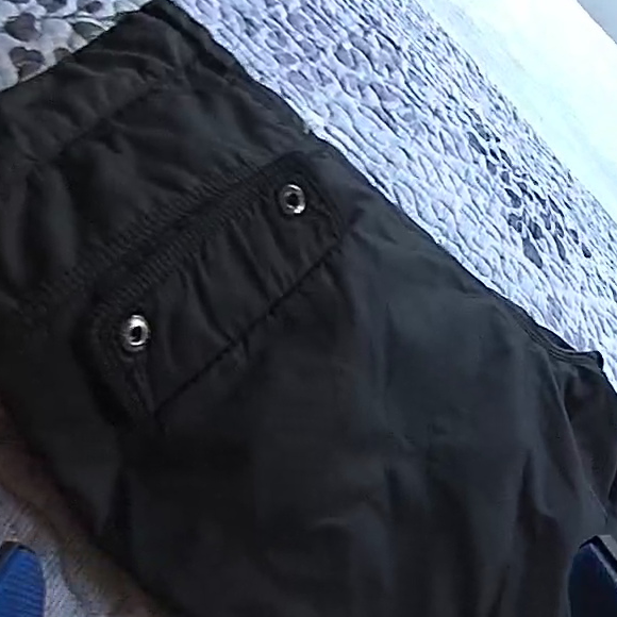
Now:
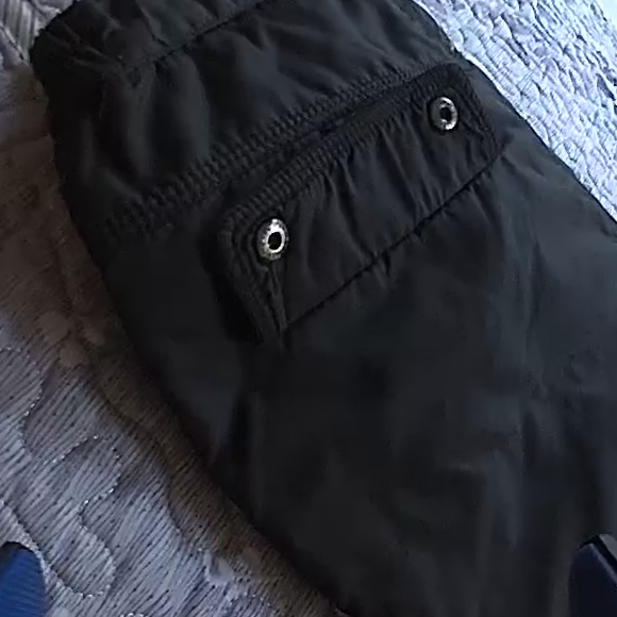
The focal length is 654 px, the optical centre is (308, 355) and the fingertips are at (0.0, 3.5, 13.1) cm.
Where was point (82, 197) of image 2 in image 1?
out of view
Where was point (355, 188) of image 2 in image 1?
[208, 279]
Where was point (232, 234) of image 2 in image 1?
[98, 331]
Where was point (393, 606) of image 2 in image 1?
out of view
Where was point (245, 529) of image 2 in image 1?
[134, 591]
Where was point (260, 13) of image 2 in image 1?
[118, 120]
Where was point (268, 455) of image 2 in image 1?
[148, 525]
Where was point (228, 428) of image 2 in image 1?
[110, 502]
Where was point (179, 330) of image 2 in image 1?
[59, 418]
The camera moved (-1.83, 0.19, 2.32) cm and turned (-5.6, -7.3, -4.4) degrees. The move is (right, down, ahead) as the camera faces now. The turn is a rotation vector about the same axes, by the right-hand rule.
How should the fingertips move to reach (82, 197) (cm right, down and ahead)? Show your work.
In image 1: out of view, so can't triangulate
Estimated depth ≈ 16.9 cm
Right of the camera ≈ -6.2 cm
Down from the camera ≈ -4.4 cm
From the fingertips = (right, down, depth) − fingertips = (-6.2, -4.4, 16.9) − (0.0, 3.5, 13.1) = (-6.2, -7.9, 3.8) cm
Between the fingers? no
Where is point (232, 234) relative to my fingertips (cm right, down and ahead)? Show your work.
In image 1: (98, 331)
Lens distortion: too large to triangulate
Estimated depth ≈ 18.1 cm
Right of the camera = (x − centre x) × depth ÷ focal length = (232 − 308) × 18.1 ÷ 654 = -2.1 cm
Down from the camera = (y − centre y) × depth ÷ focal length = (234 − 355) × 18.1 ÷ 654 = -3.3 cm
From the fingertips = (right, down, depth) − fingertips = (-2.1, -3.3, 18.1) − (0.0, 3.5, 13.1) = (-2.1, -6.8, 5.0) cm
Between the fingers? no
